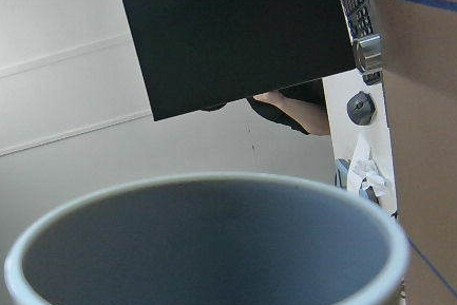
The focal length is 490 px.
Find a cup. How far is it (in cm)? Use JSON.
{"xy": [213, 291], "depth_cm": 14.8}
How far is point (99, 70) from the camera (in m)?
2.691
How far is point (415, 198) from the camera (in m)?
0.729
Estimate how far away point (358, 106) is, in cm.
110.0
